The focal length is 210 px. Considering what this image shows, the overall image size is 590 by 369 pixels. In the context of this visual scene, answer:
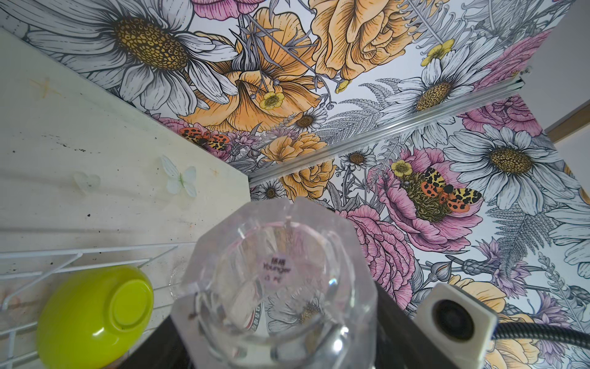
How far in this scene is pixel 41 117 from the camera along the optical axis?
0.28 metres

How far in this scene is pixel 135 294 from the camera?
0.834ft

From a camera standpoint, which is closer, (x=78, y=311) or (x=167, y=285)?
(x=78, y=311)

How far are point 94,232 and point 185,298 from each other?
0.35 meters

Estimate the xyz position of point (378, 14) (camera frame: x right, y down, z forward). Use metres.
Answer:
(0.170, -0.285, 0.388)

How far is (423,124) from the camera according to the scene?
719 mm

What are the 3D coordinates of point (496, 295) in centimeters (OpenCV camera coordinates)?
(55.6, 29.4, 55.2)

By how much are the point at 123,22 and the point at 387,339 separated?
0.46 metres

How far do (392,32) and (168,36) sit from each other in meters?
0.42

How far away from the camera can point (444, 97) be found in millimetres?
664

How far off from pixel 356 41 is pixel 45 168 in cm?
54.7

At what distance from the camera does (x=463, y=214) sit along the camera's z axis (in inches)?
24.43

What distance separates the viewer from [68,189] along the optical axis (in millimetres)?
290

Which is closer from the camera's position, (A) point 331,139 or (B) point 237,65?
(B) point 237,65

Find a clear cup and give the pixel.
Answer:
[277, 271]

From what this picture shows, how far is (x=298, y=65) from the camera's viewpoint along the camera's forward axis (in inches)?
17.66

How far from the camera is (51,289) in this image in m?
0.25

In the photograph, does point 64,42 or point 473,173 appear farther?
point 473,173
